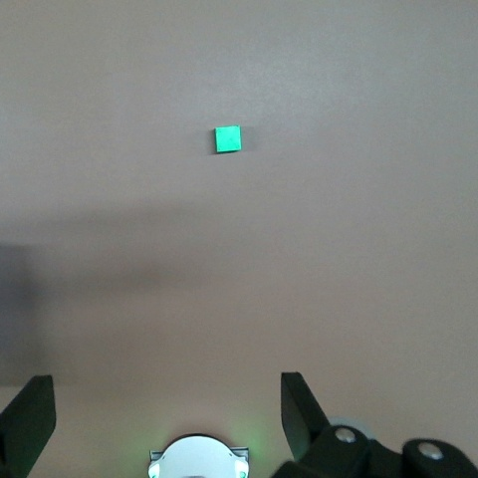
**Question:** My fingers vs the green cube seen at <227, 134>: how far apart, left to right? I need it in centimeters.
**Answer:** right by 6.3 cm

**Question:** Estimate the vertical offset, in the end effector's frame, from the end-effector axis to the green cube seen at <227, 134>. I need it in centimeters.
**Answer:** up by 16.5 cm

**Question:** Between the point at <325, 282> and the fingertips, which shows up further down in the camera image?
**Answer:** the fingertips

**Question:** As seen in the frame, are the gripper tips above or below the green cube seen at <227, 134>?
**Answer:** below

